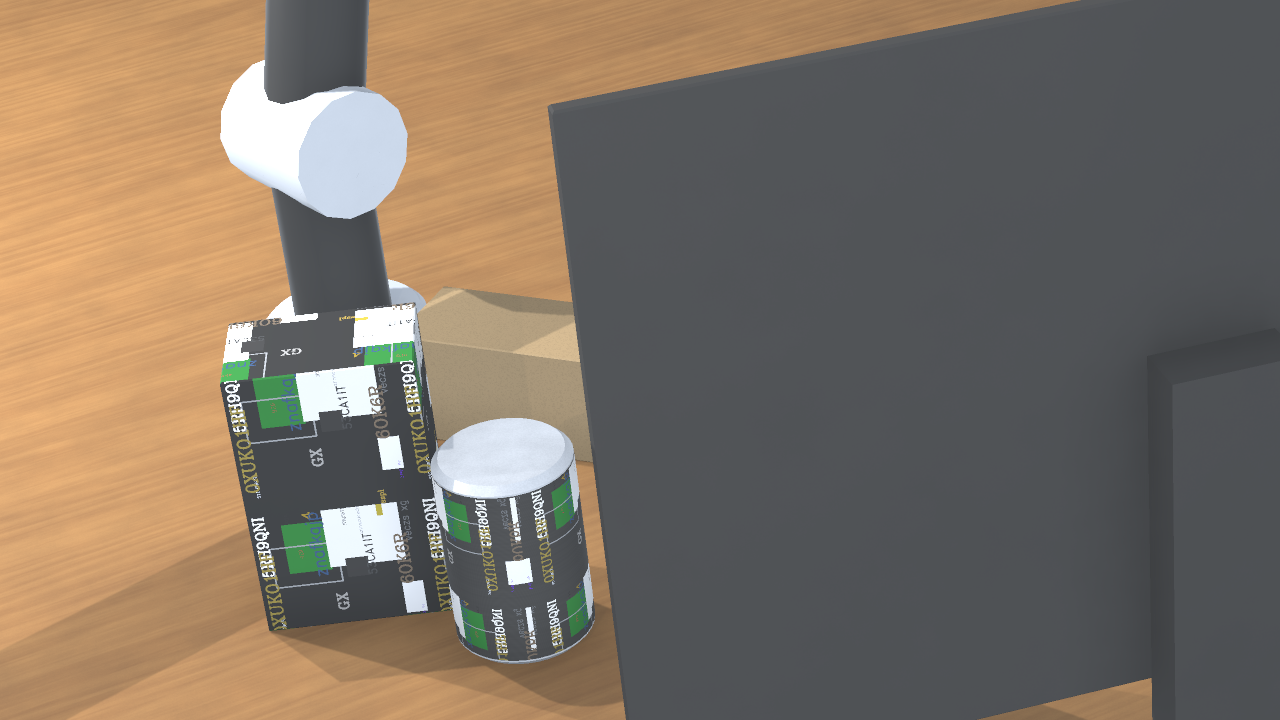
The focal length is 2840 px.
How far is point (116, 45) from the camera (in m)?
2.27
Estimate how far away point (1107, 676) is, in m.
1.21
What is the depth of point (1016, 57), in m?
1.06
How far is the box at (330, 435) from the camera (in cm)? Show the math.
Actual size ≈ 16.8 cm
Opposite edges: (317, 313), (352, 621)
Size in the image = √((352 − 317)² + (621 − 313)²) = 310 px
Depth = focal length × actual size / size in the image = 2840 × 16.8 / 310 = 153.9 cm
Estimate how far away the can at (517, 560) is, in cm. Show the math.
Actual size ≈ 12.7 cm
Opposite edges: (495, 419), (533, 662)
Size in the image = √((533 − 495)² + (662 − 419)²) = 246 px
Depth = focal length × actual size / size in the image = 2840 × 12.7 / 246 = 146.6 cm
